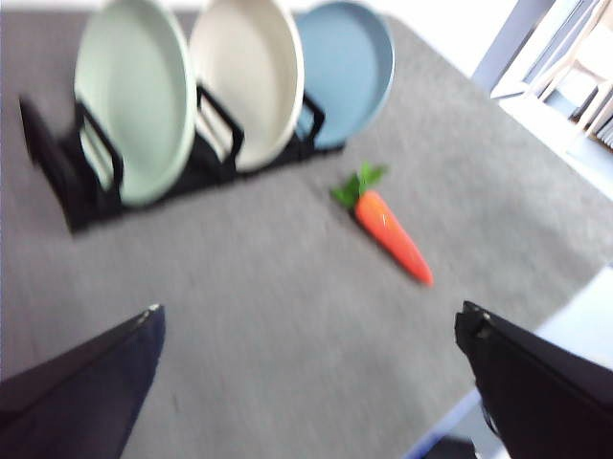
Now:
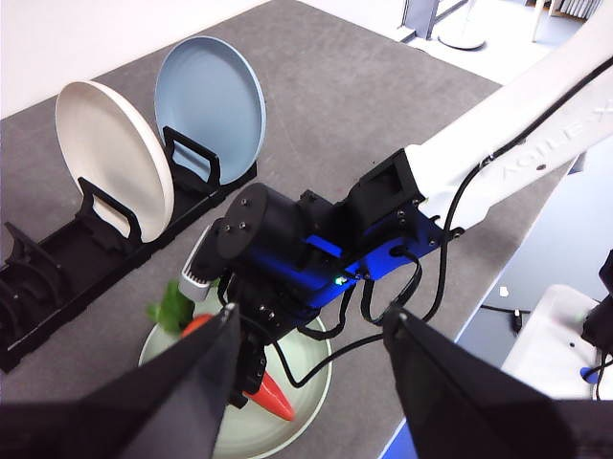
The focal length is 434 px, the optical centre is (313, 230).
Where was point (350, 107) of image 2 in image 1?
[435, 129]
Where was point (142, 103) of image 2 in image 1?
hidden
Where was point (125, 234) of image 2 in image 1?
[218, 153]
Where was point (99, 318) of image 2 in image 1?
[173, 219]
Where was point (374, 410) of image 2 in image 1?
[415, 399]
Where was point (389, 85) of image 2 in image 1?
[472, 124]
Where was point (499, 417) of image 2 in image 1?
on the gripper
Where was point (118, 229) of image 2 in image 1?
[212, 146]
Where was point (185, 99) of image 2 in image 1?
[309, 56]
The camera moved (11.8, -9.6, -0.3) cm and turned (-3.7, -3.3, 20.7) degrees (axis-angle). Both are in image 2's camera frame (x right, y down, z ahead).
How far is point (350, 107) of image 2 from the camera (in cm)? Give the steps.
Same point in image 1: (435, 129)
Lens distortion: small
Without the rotation = (435, 129) rotated by (3.7, 3.3, -20.7) degrees = (414, 55)
Parallax in x = 414 - 350 = 64 px
Pixels from centre = 414 - 313 = 101 px
Depth = (focal length × move right - pixels from centre × move ahead) / parallax = (434 × 11.8 - 101 × (-0.3)) / 64 = (5121.2 - (-30.3)) / 64 = 5151.5 / 64 = 80.5 cm
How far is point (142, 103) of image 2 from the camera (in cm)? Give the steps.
Same point in image 1: hidden, so can't triangulate
Estimated depth ≈ 78.6 cm
